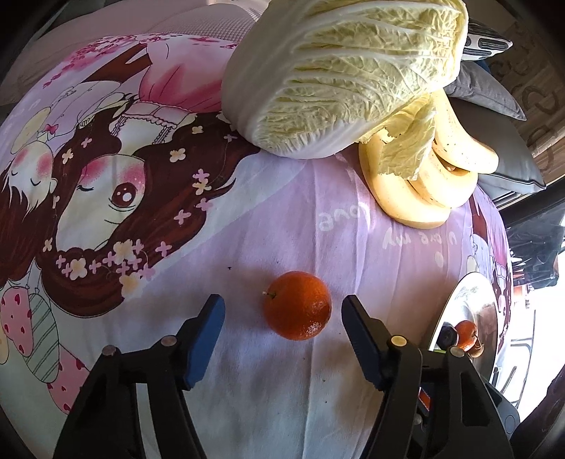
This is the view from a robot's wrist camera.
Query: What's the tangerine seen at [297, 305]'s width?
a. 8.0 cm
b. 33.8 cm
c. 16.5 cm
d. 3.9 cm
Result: d. 3.9 cm
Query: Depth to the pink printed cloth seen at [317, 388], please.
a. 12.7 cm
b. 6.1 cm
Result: a. 12.7 cm
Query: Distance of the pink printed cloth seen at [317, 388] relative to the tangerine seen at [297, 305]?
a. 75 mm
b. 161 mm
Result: a. 75 mm
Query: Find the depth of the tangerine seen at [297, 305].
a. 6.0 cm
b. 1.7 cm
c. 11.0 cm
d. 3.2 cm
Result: c. 11.0 cm
